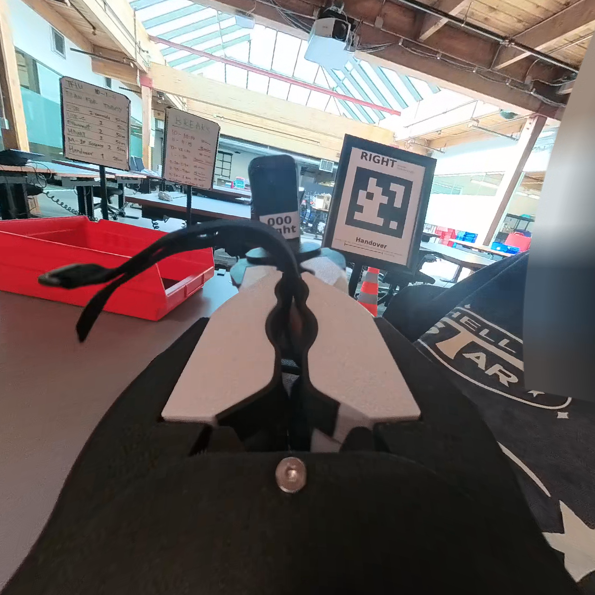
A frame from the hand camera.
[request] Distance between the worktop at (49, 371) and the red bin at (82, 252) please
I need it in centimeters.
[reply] Just about 16.9 centimeters.
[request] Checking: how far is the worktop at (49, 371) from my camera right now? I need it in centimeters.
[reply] Roughly 28.2 centimeters from the viewpoint.
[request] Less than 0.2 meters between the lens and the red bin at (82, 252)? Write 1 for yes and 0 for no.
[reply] 0
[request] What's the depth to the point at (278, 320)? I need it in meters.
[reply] 0.101 meters.
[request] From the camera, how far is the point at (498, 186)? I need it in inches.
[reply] Somewhere near 194.4 inches.
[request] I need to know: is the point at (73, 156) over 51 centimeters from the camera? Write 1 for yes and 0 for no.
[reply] 1
